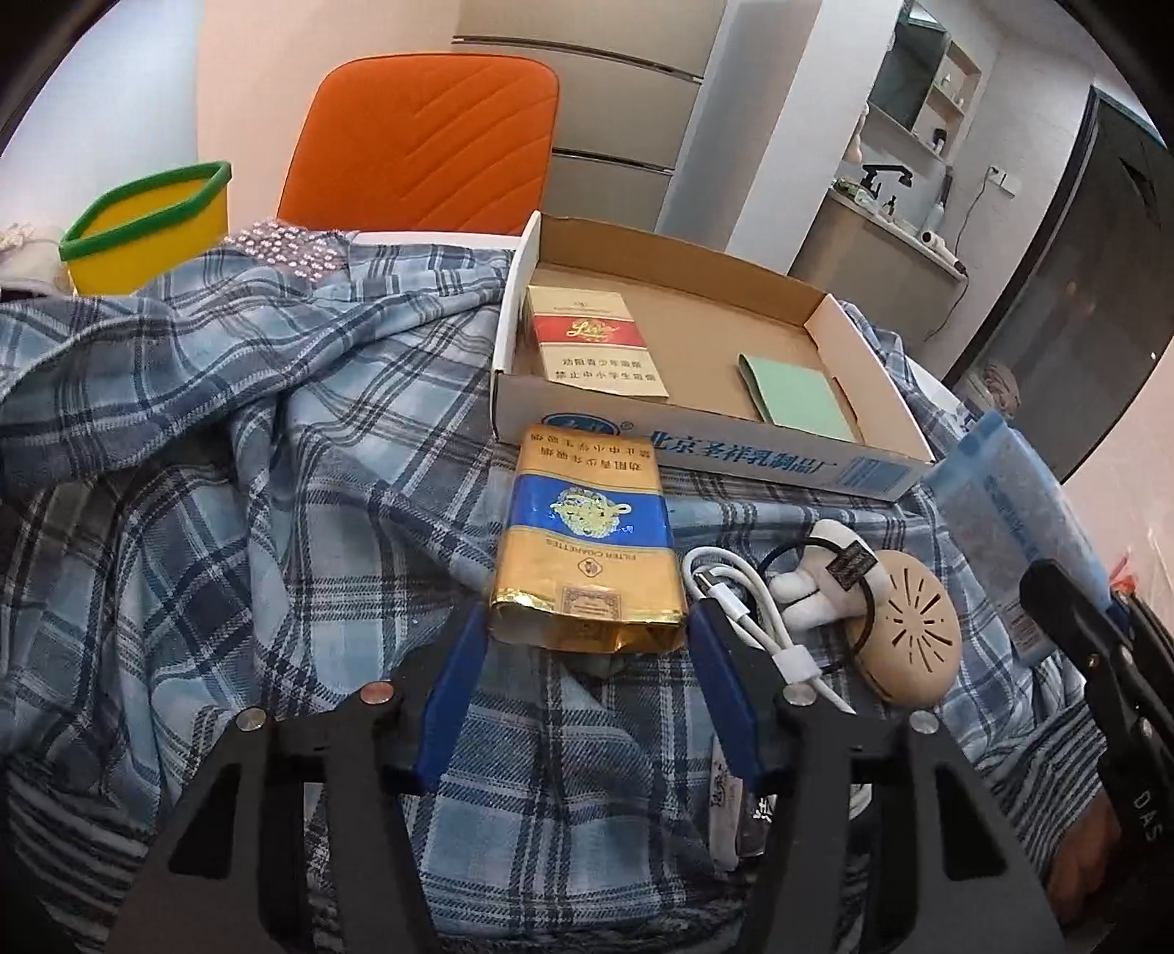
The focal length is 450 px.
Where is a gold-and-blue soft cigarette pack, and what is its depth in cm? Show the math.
Pixel: (588, 536)
Opposite edges: (503, 531), (675, 555)
Size in pixels = sqrt((675 - 503)^2 + (555 - 531)^2) = 174 px
Physical size ≈ 5.2 cm
Depth = focal length * physical size / size in pixels = 450 * 5.2 / 174 = 13.4 cm
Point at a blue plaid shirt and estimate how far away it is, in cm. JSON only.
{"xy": [257, 478], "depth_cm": 12.5}
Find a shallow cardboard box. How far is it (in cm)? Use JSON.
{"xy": [705, 456], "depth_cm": 19.4}
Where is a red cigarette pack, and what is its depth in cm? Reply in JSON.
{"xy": [595, 342], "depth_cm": 20.7}
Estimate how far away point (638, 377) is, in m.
0.199
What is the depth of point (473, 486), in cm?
17.4
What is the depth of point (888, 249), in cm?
102.9
